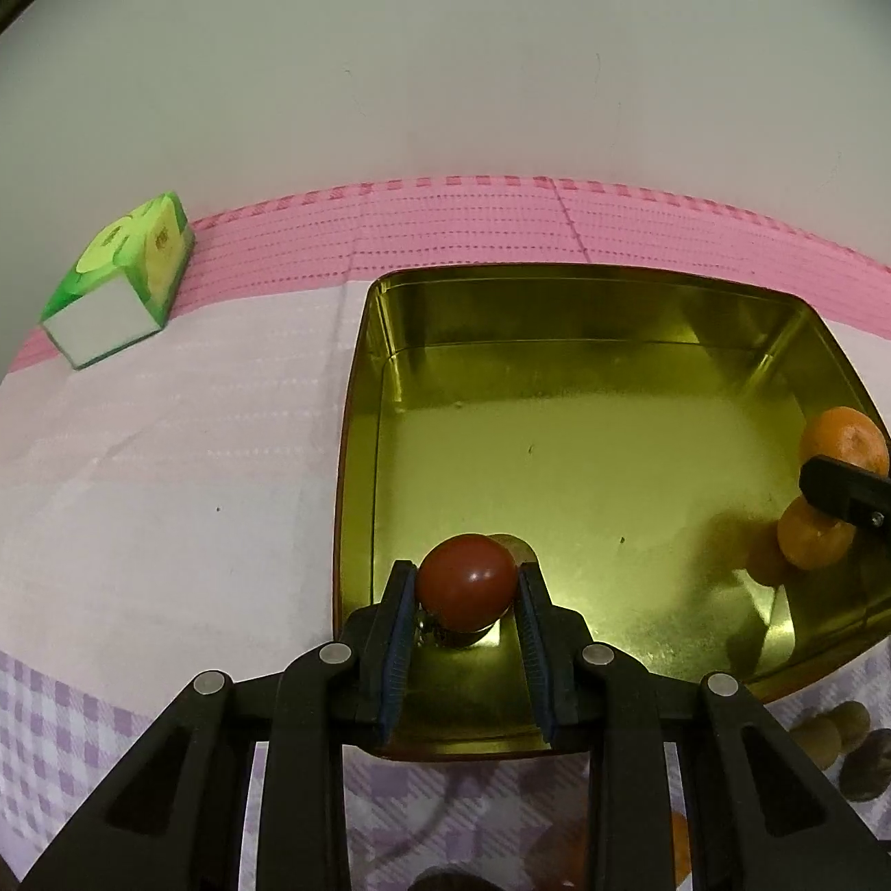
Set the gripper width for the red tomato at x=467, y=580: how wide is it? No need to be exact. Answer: 0.03 metres.
